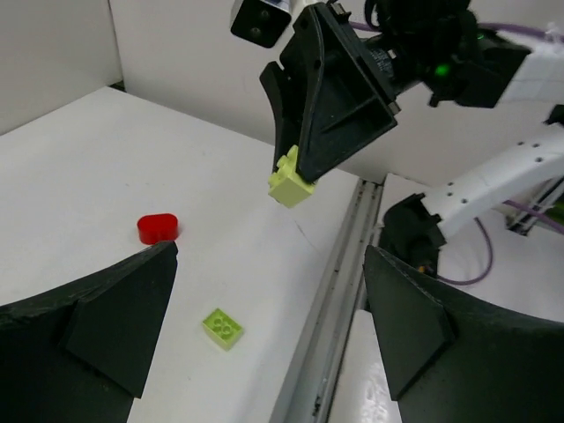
camera-to-pixel (98, 97) distance (meters) = 0.84
closer one (pixel (471, 306), pixel (185, 207)) = pixel (471, 306)
measured distance pixel (398, 80) to pixel (185, 207) (meters) = 0.45
lens-to-pixel (300, 253) distance (meters) = 0.60
more distant of pixel (501, 299) / pixel (398, 80) = pixel (501, 299)
camera-to-pixel (135, 378) distance (meters) = 0.11
